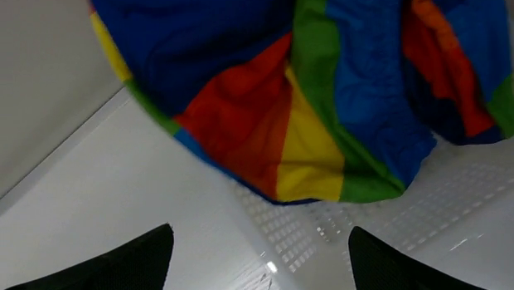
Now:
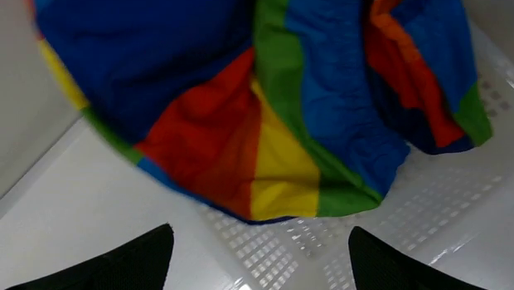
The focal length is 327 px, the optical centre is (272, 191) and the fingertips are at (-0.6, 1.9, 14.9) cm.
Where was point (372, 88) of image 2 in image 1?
[405, 77]
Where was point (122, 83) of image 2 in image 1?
[165, 57]
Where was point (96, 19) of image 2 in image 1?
out of view
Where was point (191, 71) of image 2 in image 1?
[231, 51]
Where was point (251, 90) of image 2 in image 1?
[285, 76]
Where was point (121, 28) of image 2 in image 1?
[169, 3]
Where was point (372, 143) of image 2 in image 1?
[399, 133]
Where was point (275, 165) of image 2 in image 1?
[301, 151]
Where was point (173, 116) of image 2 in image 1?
[211, 94]
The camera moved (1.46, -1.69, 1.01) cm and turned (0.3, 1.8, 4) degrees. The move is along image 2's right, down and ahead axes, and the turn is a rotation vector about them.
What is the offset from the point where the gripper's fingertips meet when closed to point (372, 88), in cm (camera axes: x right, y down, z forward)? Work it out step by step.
In image 1: (405, 77)
Lens distortion: small
Without the rotation = (405, 77) rotated by (-0.3, -1.8, -4) degrees = (385, 72)
Disparity in y = 72 - 88 = -16 px
Pixels from centre = 72 - 191 = -119 px
Depth = (focal length * move down - pixels from centre * move ahead) / disparity = (327 * (-1.69) - (-119) * 1.01) / (-16) = (-552.63 - (-120.19)) / (-16) = -432.44 / (-16) = 27.0 cm
Right of the camera = (x - centre x) * depth / focal length = (372 - 272) * 27.0 / 327 = 8.3 cm
Down from the camera = (y - centre y) * depth / focal length = (88 - 191) * 27.0 / 327 = -8.5 cm
From the fingertips = (right, down, depth) - fingertips = (8.3, -8.5, 27.0) - (-0.6, 1.9, 14.9) = (8.9, -10.4, 12.1) cm
Would closing now pinch that exact spot? no
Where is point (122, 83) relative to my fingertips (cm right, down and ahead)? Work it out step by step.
In image 1: (165, 57)
Lens distortion: small
Without the rotation = (165, 57) rotated by (-0.3, -1.8, -4) degrees = (145, 66)
Disparity in x = 145 - 122 = 23 px
Pixels from centre = 145 - 272 = -127 px
Depth = (focal length * move right - pixels from centre * move ahead) / disparity = (327 * 1.46 - (-127) * 1.01) / 23 = (477.42 - (-128.27)) / 23 = 605.69 / 23 = 26.3 cm
Right of the camera ≈ -12.3 cm
Down from the camera ≈ -8.8 cm
From the fingertips = (right, down, depth) - fingertips = (-12.3, -8.8, 26.3) - (-0.6, 1.9, 14.9) = (-11.7, -10.7, 11.4) cm
Would closing now pinch that exact spot? no
